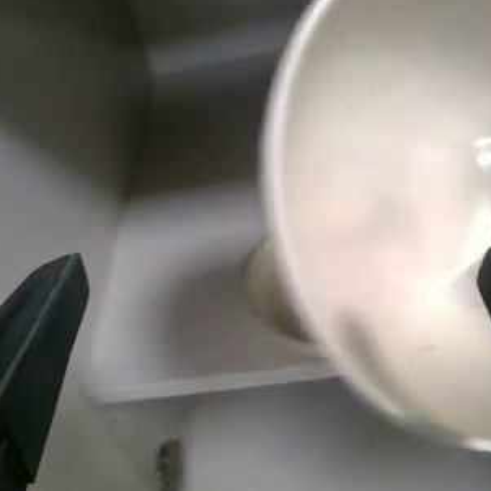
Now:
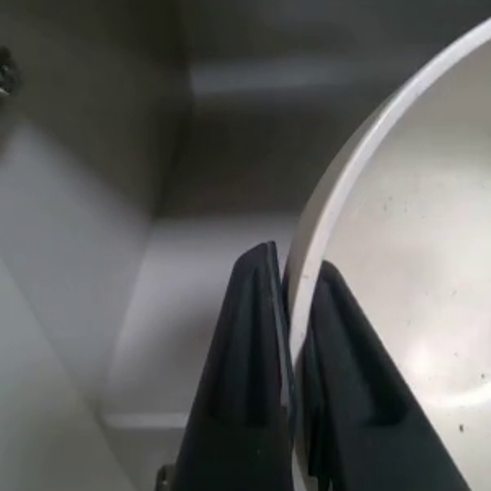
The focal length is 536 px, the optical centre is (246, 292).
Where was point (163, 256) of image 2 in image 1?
[137, 236]
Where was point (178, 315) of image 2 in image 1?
[157, 290]
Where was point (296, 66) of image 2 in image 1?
[252, 35]
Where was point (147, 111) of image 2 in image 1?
[104, 93]
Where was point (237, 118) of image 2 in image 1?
[198, 93]
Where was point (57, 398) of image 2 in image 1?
hidden
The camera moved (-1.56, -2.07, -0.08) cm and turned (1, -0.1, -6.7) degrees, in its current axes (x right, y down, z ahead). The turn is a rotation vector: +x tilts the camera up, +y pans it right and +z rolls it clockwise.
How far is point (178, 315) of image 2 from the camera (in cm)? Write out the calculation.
In image 1: (157, 290)
Lens distortion: small
Corrected for the turn = (157, 290) rotated by (-1, 0.1, 6.7) degrees = (158, 289)
Parallax in y = 289 - 315 = -26 px
Pixels from centre = 289 - 292 = -3 px
Depth = (focal length * move down - pixels from centre * move ahead) / parallax = (536 * (-2.07) - (-3) * (-0.08)) / (-26) = (-1109.52 - 0.24) / (-26) = -1109.76 / (-26) = 42.7 cm
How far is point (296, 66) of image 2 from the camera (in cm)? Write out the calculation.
In image 1: (252, 35)
Lens distortion: small
Corrected for the turn = (252, 35) rotated by (-1, 0.1, 6.7) degrees = (282, 49)
Parallax in y = 49 - 66 = -17 px
Pixels from centre = 49 - 292 = -243 px
Depth = (focal length * move down - pixels from centre * move ahead) / parallax = (536 * (-2.07) - (-243) * (-0.08)) / (-17) = (-1109.52 - 19.44) / (-17) = -1128.96 / (-17) = 66.4 cm
